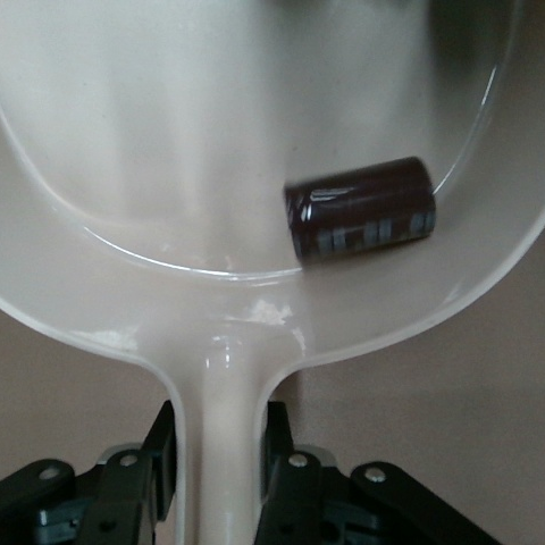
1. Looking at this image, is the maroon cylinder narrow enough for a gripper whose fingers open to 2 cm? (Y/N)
N
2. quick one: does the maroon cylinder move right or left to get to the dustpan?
left
